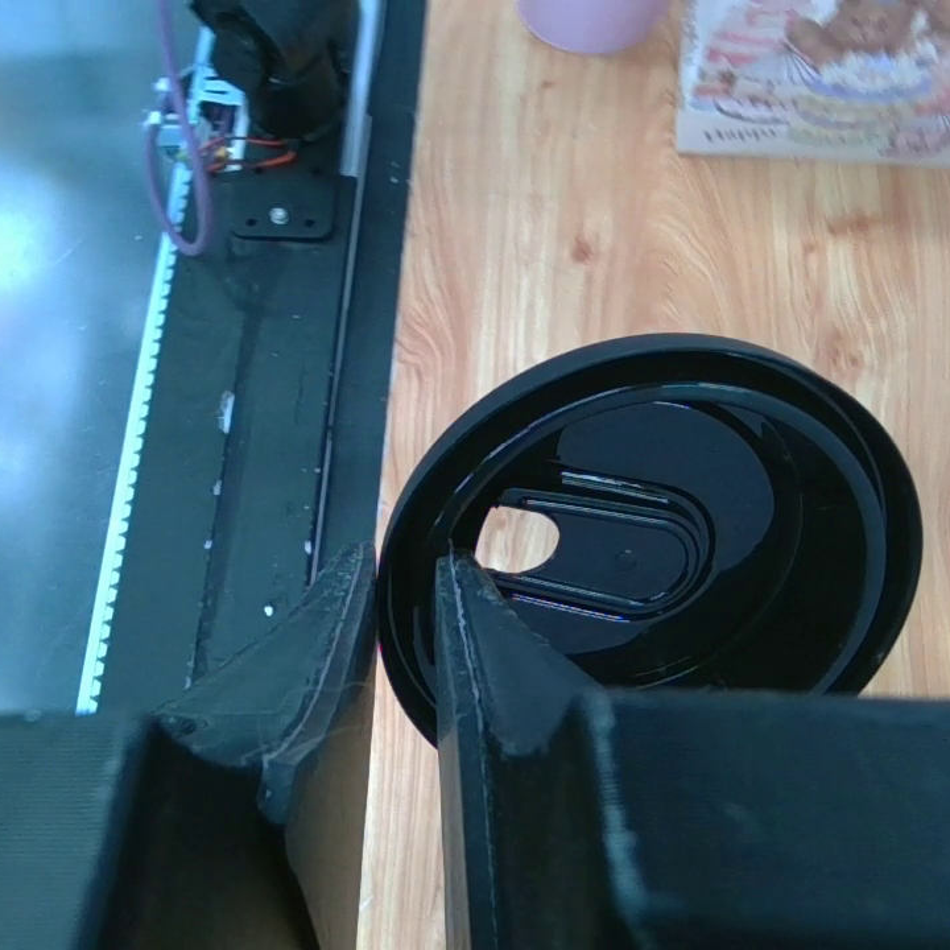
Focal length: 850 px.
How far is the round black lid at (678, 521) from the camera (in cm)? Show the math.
Physical size: about 8.4 cm
Edges: (382, 554), (916, 495)
Apparent size = sqrt((916 - 382)^2 + (554 - 495)^2) = 537 px
Distance from the camera = focal length * physical size / apparent size = 850 * 8.4 / 537 = 13.3 cm
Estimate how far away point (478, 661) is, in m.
0.093
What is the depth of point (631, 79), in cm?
58.0
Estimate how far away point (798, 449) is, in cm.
13.7
